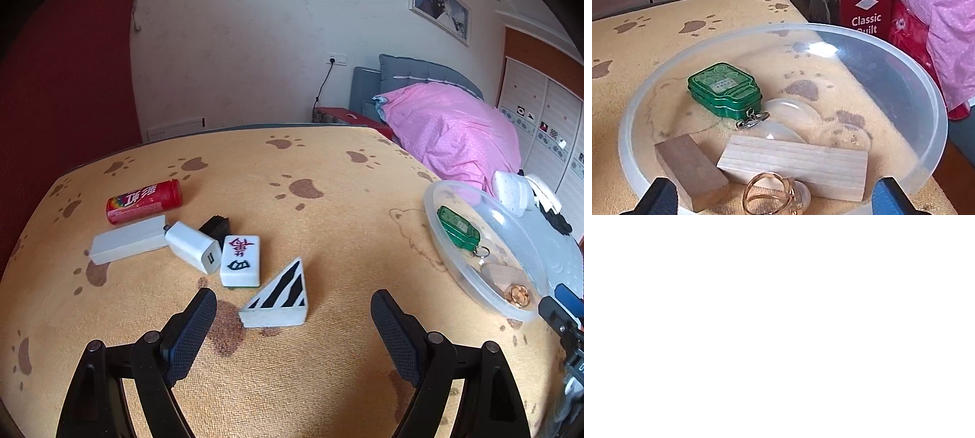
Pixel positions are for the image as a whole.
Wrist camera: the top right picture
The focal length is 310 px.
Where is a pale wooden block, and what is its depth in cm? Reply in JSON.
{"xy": [795, 164], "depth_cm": 18.1}
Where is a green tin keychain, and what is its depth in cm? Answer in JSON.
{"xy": [725, 89], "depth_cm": 24.1}
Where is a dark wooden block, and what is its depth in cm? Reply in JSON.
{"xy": [690, 169], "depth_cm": 18.2}
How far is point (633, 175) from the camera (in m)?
0.158
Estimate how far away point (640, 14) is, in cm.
49.2
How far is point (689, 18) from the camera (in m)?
0.439
